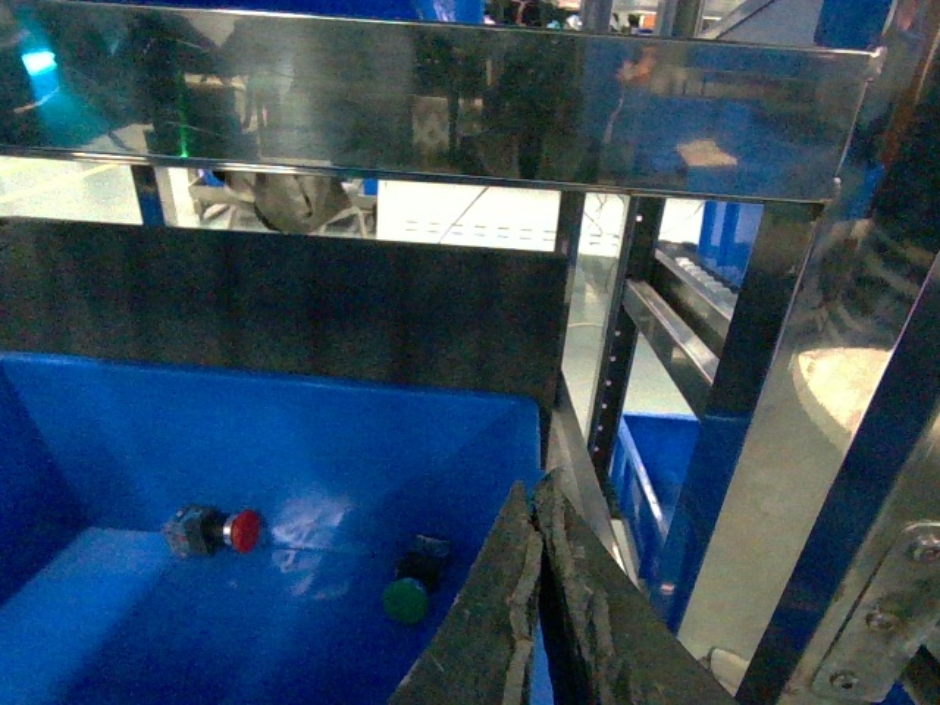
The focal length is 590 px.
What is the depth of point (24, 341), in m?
0.506
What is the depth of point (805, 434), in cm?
20.7
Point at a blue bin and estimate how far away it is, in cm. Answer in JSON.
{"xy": [350, 469], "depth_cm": 50.5}
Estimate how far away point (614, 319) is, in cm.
89.6
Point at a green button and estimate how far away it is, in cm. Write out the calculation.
Position in the image: (406, 602)
Edge pixels: (406, 579), (406, 623)
Span in the image = 623 - 579 = 44 px
Actual span: about 3.4 cm
Distance = focal length * actual span / span in the image = 590 * 3.4 / 44 = 45.6 cm
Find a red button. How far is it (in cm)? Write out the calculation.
Position in the image: (243, 528)
Edge pixels: (242, 511), (242, 552)
Span in the image = 552 - 511 = 41 px
Actual span: about 3.5 cm
Distance = focal length * actual span / span in the image = 590 * 3.5 / 41 = 50.4 cm
